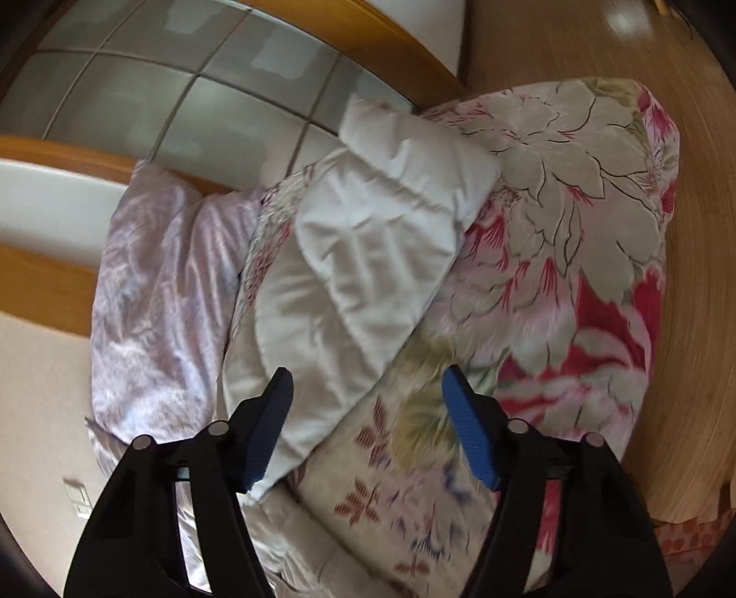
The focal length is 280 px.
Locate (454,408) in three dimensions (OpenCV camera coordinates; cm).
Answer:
(3.2, 4.0, 9.5)

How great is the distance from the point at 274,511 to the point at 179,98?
111.8 centimetres

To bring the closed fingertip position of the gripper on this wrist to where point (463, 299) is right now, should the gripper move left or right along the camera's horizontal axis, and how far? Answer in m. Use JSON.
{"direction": "right", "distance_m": 0.047}

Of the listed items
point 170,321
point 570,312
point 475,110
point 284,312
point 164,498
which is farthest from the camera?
point 170,321

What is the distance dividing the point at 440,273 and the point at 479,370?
5.0cm

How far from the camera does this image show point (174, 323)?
0.384 m

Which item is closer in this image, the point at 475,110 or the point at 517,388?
the point at 517,388

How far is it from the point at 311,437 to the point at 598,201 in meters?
0.209

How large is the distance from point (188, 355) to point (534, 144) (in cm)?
50.4

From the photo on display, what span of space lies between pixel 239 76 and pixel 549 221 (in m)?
1.135

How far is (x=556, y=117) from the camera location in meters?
0.101

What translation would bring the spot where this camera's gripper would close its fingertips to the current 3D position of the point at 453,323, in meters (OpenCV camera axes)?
(0.042, -0.025, 0.006)

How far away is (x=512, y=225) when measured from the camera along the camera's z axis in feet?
0.392

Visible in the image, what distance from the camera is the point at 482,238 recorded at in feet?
0.431

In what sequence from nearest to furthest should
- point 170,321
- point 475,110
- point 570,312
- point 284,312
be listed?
point 570,312, point 475,110, point 284,312, point 170,321

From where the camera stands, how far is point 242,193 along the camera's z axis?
408 millimetres

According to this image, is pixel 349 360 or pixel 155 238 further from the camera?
pixel 155 238

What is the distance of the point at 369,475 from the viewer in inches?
5.98

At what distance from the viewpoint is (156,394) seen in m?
0.376

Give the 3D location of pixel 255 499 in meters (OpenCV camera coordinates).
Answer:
(-0.102, 0.183, 0.197)

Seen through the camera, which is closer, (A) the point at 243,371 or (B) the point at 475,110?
(B) the point at 475,110

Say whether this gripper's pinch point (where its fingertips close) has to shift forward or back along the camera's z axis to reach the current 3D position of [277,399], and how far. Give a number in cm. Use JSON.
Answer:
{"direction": "back", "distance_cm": 3.4}

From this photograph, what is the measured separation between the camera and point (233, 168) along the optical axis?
2.615 ft

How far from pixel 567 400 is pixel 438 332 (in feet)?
0.241

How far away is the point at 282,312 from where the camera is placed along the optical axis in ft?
0.724

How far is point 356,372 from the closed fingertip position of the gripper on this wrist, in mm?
35

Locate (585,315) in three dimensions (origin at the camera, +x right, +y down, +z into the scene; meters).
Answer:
(0.086, 0.006, 0.087)
